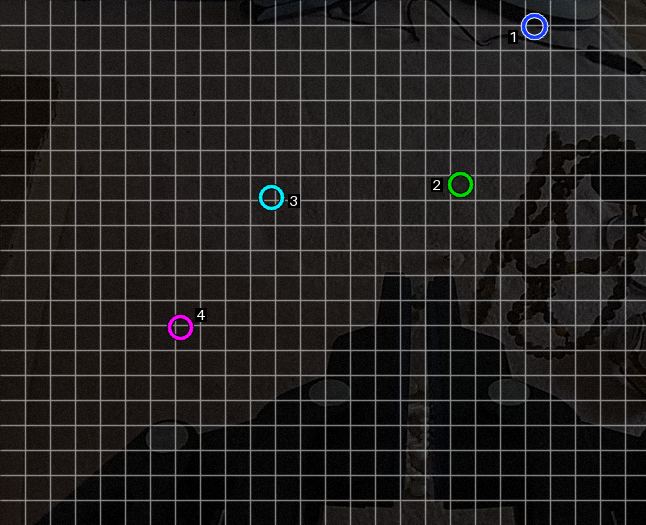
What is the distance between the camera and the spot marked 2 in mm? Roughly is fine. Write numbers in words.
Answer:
three hundred twenty-nine millimetres
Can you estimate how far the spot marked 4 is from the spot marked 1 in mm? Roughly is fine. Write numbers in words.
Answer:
four hundred seventy-one millimetres
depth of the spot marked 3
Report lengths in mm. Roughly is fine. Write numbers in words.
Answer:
three hundred four millimetres
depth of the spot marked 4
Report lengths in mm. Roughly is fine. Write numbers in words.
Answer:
two hundred fifty millimetres
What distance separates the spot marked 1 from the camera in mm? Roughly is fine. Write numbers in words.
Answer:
four hundred eighty-three millimetres
